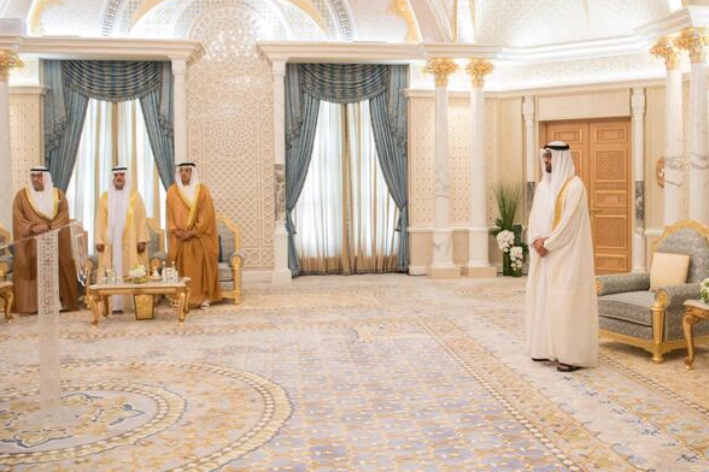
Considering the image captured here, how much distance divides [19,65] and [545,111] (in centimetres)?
740

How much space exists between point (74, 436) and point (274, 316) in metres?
3.67

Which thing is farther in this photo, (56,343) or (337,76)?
(337,76)

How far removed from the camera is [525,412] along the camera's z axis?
447 centimetres

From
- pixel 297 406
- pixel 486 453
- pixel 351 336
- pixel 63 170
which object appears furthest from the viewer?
pixel 63 170

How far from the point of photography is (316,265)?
11.1 metres

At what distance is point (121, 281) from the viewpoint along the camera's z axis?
25.0 feet

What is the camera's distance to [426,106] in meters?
11.0

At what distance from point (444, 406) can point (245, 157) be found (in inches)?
263

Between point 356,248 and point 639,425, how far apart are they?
23.7 feet

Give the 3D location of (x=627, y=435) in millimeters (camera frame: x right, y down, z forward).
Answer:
(1528, 1115, 4025)

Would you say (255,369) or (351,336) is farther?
(351,336)

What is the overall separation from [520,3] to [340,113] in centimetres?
322

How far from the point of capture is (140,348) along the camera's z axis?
6.39 m

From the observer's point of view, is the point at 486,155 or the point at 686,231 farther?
the point at 486,155

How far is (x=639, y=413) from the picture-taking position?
440 cm

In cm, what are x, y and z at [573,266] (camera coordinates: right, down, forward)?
(164, 23, 535)

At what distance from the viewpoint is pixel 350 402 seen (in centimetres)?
472

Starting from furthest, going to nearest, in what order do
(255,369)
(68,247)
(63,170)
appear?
(63,170) → (68,247) → (255,369)

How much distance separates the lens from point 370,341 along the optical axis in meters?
6.46

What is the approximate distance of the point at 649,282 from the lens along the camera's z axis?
250 inches

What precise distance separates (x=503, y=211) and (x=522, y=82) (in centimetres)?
202

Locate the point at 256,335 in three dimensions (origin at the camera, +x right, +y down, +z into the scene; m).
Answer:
(-0.92, 0.93, 6.80)
